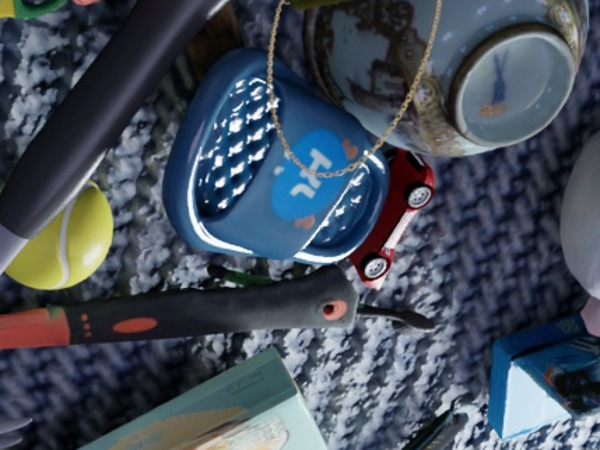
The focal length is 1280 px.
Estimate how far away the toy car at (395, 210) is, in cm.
78.4
